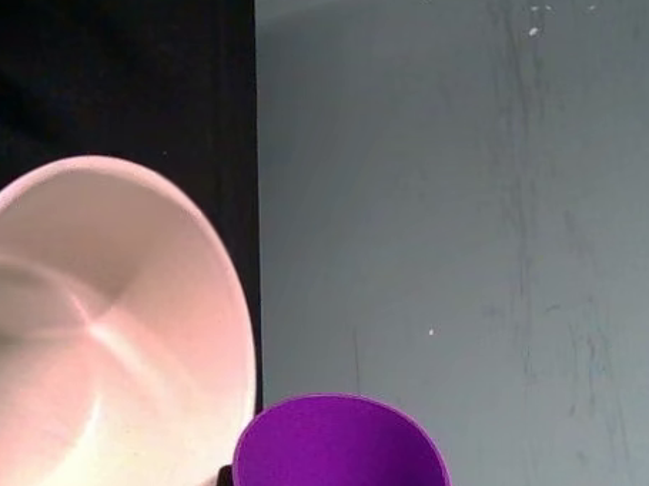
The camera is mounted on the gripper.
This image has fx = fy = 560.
Between the surface at (367, 117) and the surface at (534, 138), the distance is 19.9 cm.
Between the surface at (562, 285) and the surface at (397, 184), the distance is 21.6 cm.
Between the surface at (529, 250) and the surface at (529, 433), the distance is 19.0 cm.
